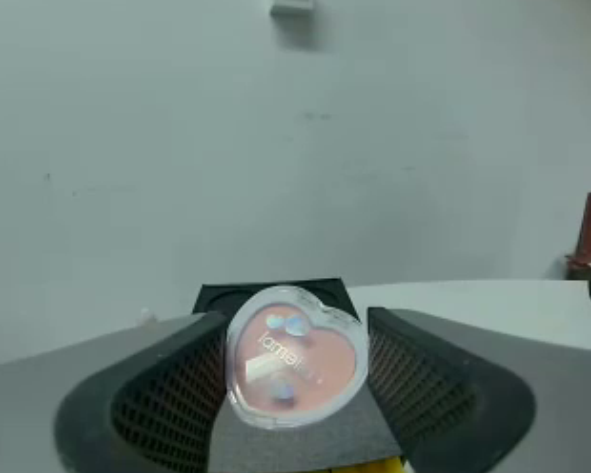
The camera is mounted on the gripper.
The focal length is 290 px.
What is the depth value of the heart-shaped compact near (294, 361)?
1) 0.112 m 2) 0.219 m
1
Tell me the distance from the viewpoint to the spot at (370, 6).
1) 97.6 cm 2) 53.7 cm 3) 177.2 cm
2
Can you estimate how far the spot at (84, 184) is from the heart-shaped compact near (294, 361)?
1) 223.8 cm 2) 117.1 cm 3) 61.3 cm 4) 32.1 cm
3
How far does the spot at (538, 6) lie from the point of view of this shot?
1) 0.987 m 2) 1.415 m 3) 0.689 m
3
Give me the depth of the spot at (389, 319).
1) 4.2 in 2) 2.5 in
1
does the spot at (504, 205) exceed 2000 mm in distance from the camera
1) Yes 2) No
2
